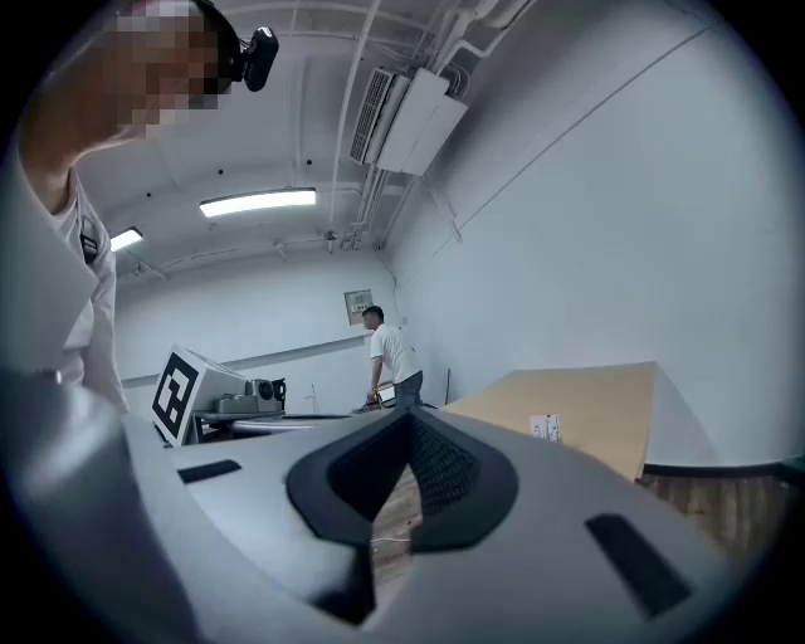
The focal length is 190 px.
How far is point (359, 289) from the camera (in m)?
3.035
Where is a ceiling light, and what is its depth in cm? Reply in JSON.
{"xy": [258, 203], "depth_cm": 139.2}
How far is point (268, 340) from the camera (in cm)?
241.6
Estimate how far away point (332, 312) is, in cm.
282.7
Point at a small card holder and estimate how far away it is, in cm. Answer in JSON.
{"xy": [544, 429], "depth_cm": 46.9}
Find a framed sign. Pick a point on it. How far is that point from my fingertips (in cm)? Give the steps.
Where the fingertips would meet: pixel (394, 407), depth ~ 10.7 cm
Framed sign: pixel (359, 306), depth ~ 299.4 cm
Ahead = object depth - fingertip depth = 299.4 - 10.7 = 288.7 cm
Right of the fingertips ~ -75.8 cm
Down from the fingertips ~ -24.9 cm
Straight-line distance = sqrt(ahead**2 + right**2 + down**2) = sqrt(288.7**2 + (-75.8)**2 + (-24.9)**2) = 299.5 cm
